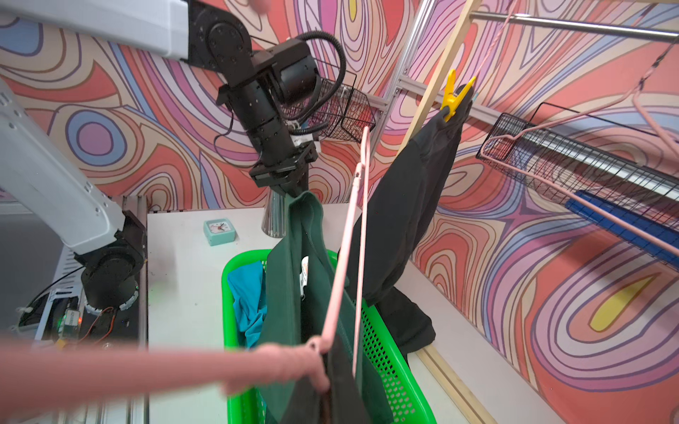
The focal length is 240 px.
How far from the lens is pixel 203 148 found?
25.70 inches

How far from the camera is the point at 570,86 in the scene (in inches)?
20.08

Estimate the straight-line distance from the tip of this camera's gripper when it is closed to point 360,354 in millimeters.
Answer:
63

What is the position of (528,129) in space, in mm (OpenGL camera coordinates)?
(455, 175, -537)

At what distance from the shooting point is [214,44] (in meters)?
0.260

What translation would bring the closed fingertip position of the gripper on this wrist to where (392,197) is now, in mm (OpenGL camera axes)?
(81, 67, -206)

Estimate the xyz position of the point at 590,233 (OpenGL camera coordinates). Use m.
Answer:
(0.554, -0.042, -0.500)

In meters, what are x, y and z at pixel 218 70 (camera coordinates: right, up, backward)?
(-0.128, 0.154, -0.277)

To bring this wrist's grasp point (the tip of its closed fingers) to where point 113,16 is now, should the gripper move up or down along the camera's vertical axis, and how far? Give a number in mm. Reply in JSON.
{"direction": "up", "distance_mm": 223}

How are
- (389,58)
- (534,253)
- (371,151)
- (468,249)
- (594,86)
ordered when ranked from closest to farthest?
(594,86)
(534,253)
(468,249)
(389,58)
(371,151)

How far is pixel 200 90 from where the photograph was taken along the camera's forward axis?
1.888 feet

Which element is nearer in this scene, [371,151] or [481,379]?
[481,379]

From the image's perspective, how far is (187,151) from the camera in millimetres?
635

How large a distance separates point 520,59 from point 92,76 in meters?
0.948

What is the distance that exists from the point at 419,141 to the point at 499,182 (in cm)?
50.3

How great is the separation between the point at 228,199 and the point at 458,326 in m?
0.759

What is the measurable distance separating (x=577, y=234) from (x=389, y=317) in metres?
0.445

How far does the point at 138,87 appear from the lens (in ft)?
1.689

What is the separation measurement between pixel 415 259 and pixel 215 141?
724 mm

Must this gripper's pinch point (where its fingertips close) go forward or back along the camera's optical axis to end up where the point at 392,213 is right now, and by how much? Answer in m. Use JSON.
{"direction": "forward", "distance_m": 0.216}

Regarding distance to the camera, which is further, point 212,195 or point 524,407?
point 212,195

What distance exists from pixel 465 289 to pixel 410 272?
158mm

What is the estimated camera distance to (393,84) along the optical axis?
2.720 ft

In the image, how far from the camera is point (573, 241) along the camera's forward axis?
0.519 metres

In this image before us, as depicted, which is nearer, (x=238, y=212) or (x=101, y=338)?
(x=101, y=338)

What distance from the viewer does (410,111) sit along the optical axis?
0.819 meters

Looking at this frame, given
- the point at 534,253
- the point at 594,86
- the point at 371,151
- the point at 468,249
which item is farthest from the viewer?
the point at 371,151
